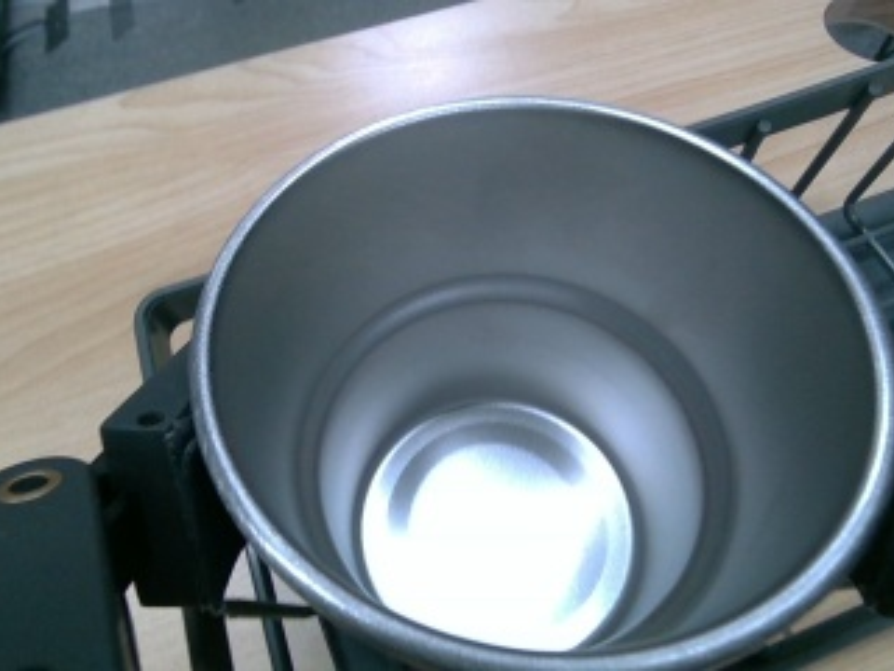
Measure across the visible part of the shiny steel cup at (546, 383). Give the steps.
Actual span ≈ 7.9 cm
Opposite edges: (194, 383), (892, 383)
Span in the image = 892 - 194 = 698 px
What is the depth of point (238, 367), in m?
0.080
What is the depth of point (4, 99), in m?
1.149
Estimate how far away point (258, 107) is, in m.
0.270
